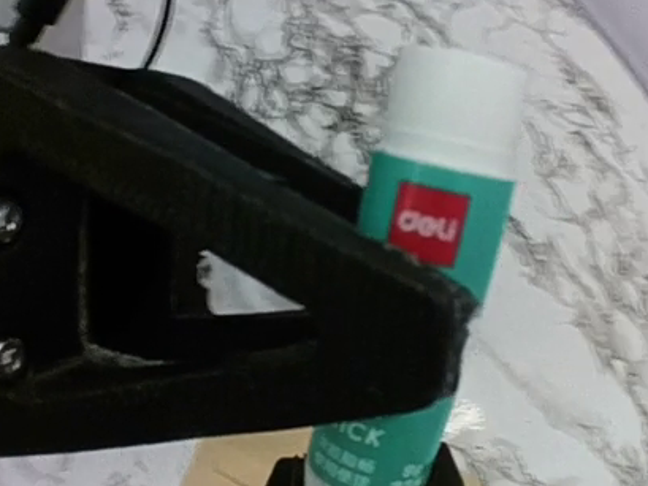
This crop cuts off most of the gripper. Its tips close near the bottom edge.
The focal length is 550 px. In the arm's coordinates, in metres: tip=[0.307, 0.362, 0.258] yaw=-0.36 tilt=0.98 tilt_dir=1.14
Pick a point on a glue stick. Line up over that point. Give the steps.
Glue stick: at (439, 201)
Going straight down, the gripper lands at: (343, 481)
Gap right in the image ≈ 0.005 m
Gap up in the image ≈ 0.027 m
Image right, in the arm's axes = (cos(yaw), sin(yaw)) = (cos(-0.36), sin(-0.36)) = (0.936, -0.352)
Image up, in the arm's axes = (-sin(yaw), cos(yaw)) = (0.352, 0.936)
Move = gap right × image right + gap up × image up = 0.005 × (0.936, -0.352) + 0.027 × (0.352, 0.936) = (0.014, 0.024) m
Goal = tip + move = (0.307, 0.362) + (0.014, 0.024) = (0.321, 0.386) m
Distance to move = √(0.014² + 0.024²) = 0.028 m
Lined up already (within 0.02 m)? 0.028 ≥ 0.02, so no
